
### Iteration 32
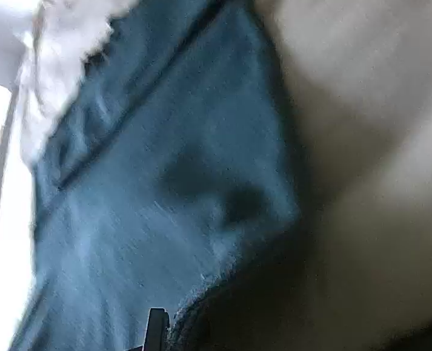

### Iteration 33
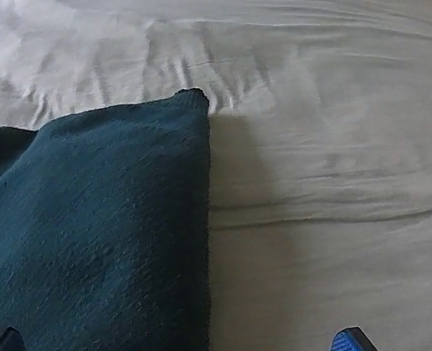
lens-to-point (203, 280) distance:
21.7 cm
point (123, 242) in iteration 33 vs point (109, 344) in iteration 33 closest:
point (109, 344) in iteration 33
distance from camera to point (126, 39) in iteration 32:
48.7 cm
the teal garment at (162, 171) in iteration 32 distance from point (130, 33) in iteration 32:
26.1 cm
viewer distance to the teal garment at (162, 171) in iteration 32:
32.8 cm
